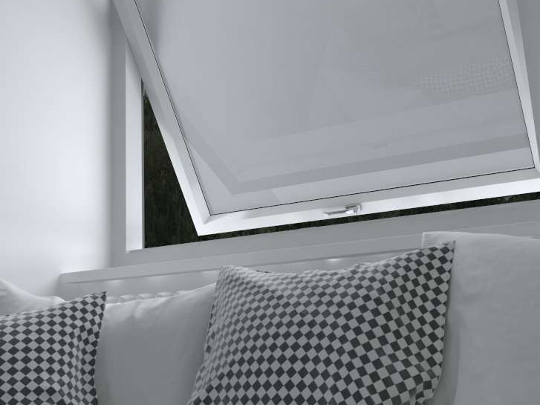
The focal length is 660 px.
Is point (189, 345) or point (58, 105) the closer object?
point (189, 345)

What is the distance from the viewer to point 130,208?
2212mm

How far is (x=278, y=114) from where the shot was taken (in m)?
2.20

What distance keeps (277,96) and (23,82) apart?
79 cm

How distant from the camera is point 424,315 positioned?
1.09 m

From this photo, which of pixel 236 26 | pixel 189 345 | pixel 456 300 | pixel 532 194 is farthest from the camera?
pixel 532 194

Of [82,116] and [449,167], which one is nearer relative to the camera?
[449,167]

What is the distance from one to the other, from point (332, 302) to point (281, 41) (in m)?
1.20

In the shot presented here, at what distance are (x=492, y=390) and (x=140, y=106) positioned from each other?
172cm

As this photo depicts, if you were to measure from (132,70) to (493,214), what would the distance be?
53.0 inches

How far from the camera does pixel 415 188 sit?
2.08m

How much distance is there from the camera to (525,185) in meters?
1.91

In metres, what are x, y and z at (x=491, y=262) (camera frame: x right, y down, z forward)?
(0.35, 0.10, 1.04)

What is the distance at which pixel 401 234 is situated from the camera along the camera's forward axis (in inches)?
66.6

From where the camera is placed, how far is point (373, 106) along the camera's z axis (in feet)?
6.71

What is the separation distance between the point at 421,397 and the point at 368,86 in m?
1.21

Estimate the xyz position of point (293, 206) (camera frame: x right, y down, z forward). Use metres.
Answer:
(0.08, 0.02, 2.30)

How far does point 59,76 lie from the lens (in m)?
2.10

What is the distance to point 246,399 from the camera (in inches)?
42.5

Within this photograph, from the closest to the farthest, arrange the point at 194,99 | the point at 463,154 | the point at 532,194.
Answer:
the point at 463,154, the point at 194,99, the point at 532,194

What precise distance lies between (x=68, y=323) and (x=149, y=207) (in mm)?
6519

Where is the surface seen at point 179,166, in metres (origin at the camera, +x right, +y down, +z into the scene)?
(-0.33, -0.13, 2.42)

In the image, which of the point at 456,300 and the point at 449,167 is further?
the point at 449,167
